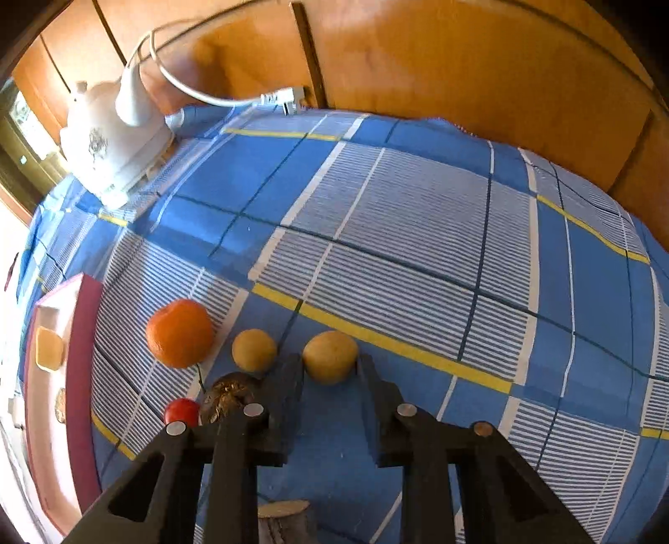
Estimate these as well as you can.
In the image, which direction should the small round tan fruit at (x=330, y=354) be nudged to increase its distance from the orange at (x=180, y=331), left or right? right
For someone standing behind the camera and facing the same way, is the orange at (x=180, y=331) to their left or right of the small round tan fruit at (x=330, y=354)? left
